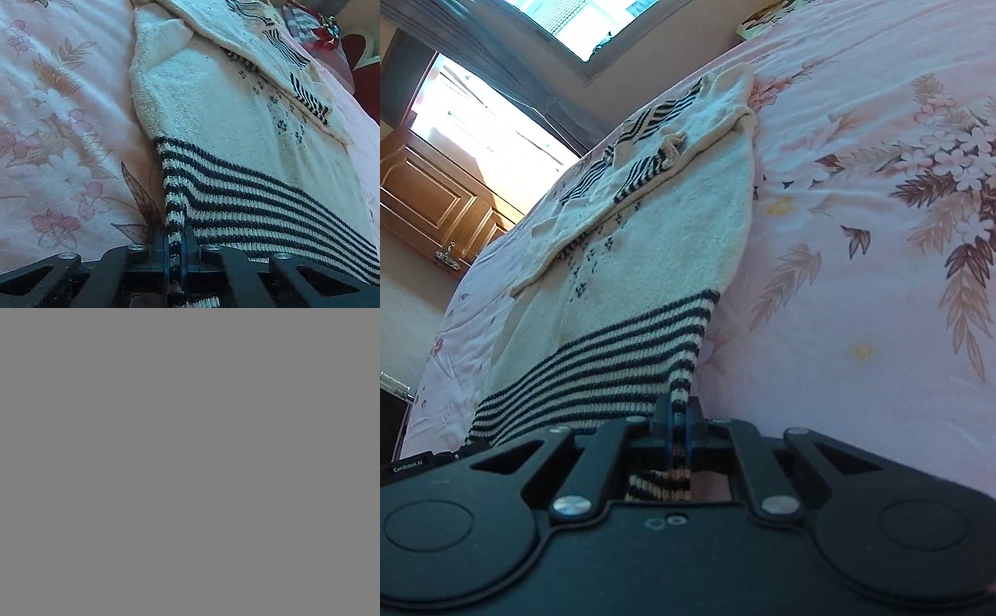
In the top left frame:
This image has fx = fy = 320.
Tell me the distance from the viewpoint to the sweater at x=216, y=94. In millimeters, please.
I'd estimate 292 mm.

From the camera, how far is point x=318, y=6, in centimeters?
It's 197.7 cm away.

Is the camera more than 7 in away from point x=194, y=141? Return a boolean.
True

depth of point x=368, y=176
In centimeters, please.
Looks like 55.9 cm.

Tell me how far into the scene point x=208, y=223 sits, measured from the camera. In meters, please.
I'd estimate 0.194 m.

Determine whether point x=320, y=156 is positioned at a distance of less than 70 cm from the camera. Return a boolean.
True

